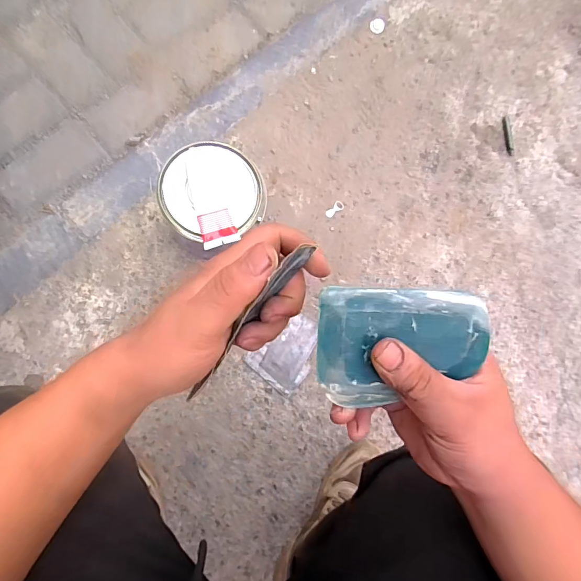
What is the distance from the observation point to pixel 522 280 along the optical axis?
0.810m

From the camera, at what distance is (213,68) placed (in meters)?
0.776

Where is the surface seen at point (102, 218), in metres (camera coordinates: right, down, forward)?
(-0.342, -0.131, 0.720)

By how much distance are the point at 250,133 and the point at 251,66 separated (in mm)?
139

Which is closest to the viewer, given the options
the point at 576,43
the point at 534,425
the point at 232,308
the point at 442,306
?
the point at 232,308

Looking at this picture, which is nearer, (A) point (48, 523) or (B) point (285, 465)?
(A) point (48, 523)

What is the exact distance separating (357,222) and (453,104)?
0.338 meters

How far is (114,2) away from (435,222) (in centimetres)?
76.6

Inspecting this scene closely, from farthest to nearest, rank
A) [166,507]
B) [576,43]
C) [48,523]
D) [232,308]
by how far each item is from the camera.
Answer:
[576,43] > [166,507] > [48,523] > [232,308]

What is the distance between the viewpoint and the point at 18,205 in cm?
70.3

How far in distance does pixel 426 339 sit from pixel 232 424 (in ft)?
1.863

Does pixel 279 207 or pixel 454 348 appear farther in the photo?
pixel 279 207

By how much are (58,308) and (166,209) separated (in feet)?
0.998

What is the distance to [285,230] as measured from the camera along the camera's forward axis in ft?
0.829

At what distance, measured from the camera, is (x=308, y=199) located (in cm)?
78.0

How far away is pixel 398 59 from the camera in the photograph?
2.716 feet

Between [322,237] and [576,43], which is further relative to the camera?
[576,43]

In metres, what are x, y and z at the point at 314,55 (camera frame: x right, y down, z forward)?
(0.049, -0.481, 0.808)

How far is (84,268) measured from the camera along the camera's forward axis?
713mm

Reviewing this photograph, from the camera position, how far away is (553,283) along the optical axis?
817mm

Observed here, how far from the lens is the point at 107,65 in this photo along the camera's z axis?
0.755m

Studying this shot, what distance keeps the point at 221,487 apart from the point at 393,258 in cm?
53.7

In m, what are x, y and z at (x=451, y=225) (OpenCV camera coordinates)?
(0.335, -0.134, 0.819)
